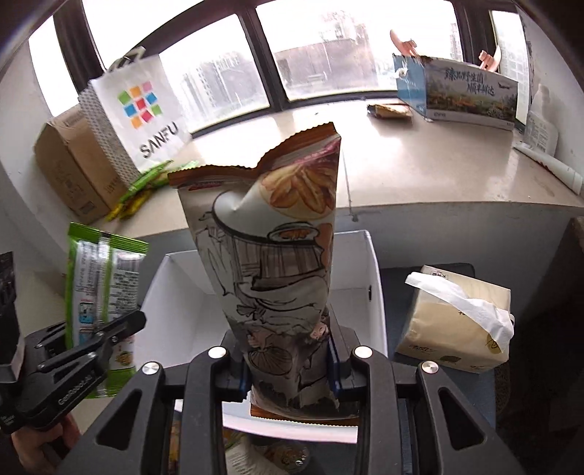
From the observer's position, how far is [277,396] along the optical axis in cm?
8.4

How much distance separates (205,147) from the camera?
589 millimetres

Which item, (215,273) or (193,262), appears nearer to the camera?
(215,273)

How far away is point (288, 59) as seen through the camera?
0.520 meters

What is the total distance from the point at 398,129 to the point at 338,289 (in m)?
0.339

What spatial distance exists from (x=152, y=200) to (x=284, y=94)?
1.750ft

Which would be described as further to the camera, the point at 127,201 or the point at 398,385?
the point at 127,201

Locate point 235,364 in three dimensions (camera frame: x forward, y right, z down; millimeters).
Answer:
(79, -20, 44)

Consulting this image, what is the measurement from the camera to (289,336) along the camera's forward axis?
0.254 feet

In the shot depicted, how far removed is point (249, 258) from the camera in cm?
7.2

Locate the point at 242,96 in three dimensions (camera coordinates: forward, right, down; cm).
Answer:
(64.3, -15.9, -54.9)

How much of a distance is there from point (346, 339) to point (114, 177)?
0.777 metres

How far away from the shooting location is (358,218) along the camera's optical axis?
0.861ft

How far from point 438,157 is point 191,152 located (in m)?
0.652

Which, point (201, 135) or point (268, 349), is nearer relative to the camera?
point (268, 349)

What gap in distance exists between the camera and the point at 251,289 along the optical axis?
7.4cm

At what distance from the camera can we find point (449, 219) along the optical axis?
0.763 ft

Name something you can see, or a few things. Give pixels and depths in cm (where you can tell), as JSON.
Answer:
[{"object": "crinkly illustrated snack bag", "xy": [277, 263], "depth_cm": 7.3}, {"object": "printed carton", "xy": [471, 95]}]
